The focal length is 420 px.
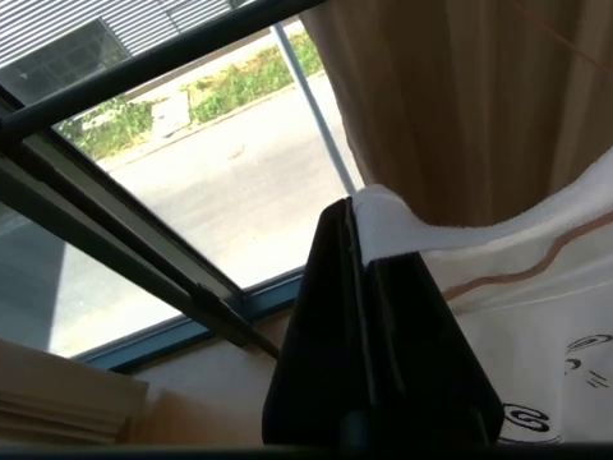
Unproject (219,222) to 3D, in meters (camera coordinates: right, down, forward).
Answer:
(-0.263, -0.021, 1.277)

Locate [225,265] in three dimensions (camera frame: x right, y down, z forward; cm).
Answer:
(-27.5, 12.0, 144.0)

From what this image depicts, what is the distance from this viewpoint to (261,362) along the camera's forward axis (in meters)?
1.482

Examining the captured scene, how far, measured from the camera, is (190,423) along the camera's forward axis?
1452mm

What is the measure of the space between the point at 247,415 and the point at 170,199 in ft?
2.488

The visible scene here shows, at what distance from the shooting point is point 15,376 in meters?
0.660

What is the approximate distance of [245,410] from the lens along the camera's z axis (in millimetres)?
1405

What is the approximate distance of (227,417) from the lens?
4.638 feet

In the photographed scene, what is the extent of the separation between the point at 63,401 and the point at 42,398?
0.127 feet

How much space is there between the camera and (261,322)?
60.89 inches

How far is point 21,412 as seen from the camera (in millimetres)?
684

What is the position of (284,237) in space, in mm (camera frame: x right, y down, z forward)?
(-72, 23, 1391)

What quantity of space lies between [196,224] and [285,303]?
46.2cm

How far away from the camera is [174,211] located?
1199 mm

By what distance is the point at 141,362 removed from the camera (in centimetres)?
162.2
